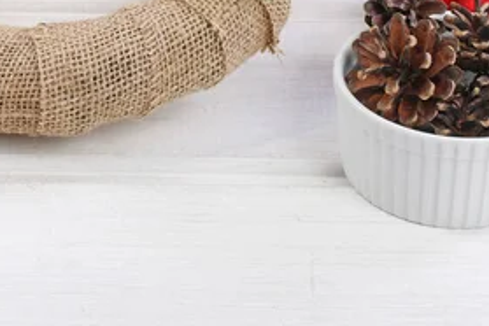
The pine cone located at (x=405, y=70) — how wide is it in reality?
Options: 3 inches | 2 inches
2 inches
